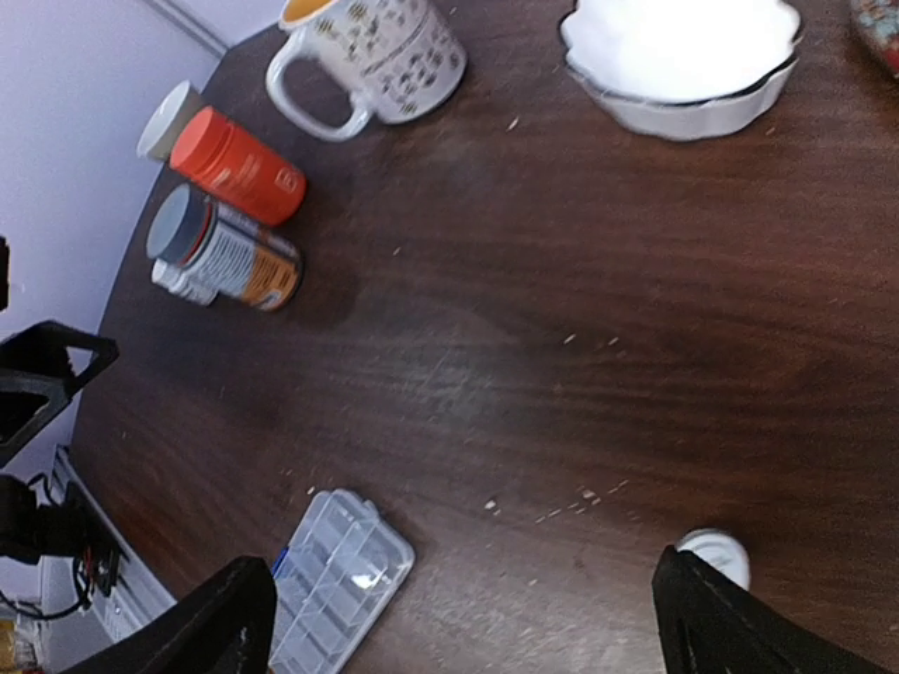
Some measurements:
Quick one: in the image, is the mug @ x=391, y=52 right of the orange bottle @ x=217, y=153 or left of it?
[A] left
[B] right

[B] right

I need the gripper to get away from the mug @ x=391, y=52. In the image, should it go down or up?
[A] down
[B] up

[A] down

